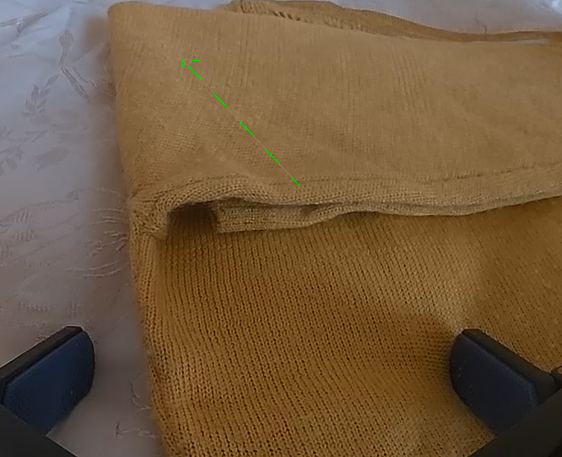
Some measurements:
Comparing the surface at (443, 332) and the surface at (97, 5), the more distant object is the surface at (97, 5).
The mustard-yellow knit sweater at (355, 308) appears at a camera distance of 129 mm.
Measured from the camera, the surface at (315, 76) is 204 mm away.
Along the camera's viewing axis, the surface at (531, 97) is 210 mm out.
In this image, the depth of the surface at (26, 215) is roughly 143 mm.
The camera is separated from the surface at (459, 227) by 149 mm.
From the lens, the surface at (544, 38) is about 276 mm away.
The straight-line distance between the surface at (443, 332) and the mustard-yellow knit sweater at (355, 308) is 21 mm.
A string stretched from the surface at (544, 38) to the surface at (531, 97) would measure 95 mm.
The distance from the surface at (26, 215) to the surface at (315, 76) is 116 mm.
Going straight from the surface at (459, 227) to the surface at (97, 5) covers 208 mm.
